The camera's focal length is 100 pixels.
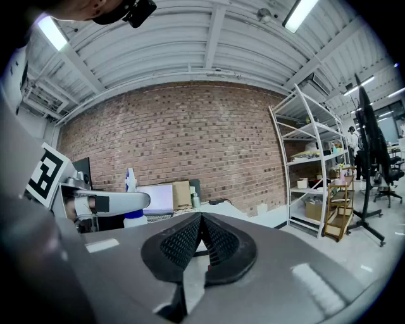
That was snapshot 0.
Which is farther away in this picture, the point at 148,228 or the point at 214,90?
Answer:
The point at 214,90.
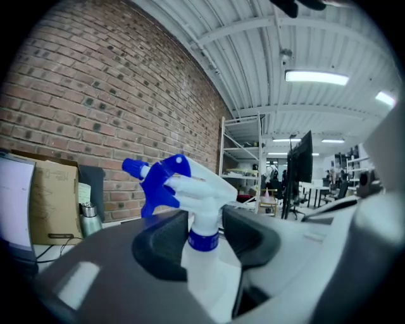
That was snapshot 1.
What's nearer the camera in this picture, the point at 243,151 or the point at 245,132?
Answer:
The point at 243,151.
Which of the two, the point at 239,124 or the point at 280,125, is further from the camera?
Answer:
The point at 280,125.
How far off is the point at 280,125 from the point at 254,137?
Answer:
Roughly 2.146 m.
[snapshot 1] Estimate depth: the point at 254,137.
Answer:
Roughly 1.842 m.
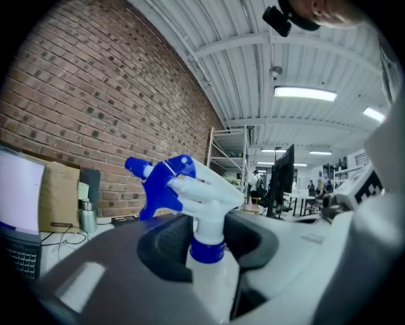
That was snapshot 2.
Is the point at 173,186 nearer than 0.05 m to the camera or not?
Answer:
Nope.
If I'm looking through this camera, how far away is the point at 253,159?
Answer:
Roughly 3.999 m.
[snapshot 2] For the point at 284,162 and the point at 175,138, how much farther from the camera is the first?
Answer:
Roughly 0.275 m.
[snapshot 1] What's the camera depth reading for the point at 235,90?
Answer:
Roughly 1.783 m.
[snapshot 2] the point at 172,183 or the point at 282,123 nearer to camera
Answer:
The point at 172,183.
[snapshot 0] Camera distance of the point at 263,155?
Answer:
Roughly 1.233 m.
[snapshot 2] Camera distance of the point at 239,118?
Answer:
Roughly 2.576 m.
